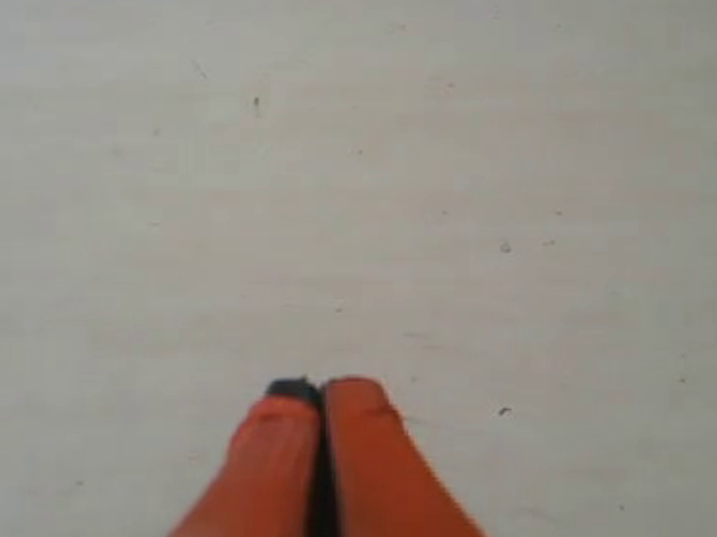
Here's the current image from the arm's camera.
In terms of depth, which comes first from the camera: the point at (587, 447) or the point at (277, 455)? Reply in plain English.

Of the point at (587, 447) and the point at (277, 455), the shallower in depth is the point at (277, 455).

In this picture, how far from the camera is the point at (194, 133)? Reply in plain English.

By my estimate, the point at (194, 133) is 49.9 cm from the camera.

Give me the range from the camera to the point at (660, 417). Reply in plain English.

The point at (660, 417) has a depth from the camera of 34.0 cm.

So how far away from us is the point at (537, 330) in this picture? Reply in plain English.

From the lens, the point at (537, 330) is about 37.5 cm away.

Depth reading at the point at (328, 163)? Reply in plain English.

The image puts the point at (328, 163) at a depth of 47.0 cm.

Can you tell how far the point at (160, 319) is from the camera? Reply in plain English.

From the viewpoint of this photo, the point at (160, 319) is 39.0 cm away.

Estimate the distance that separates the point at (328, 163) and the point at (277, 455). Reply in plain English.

Taking depth into account, the point at (328, 163) and the point at (277, 455) are 38.1 cm apart.

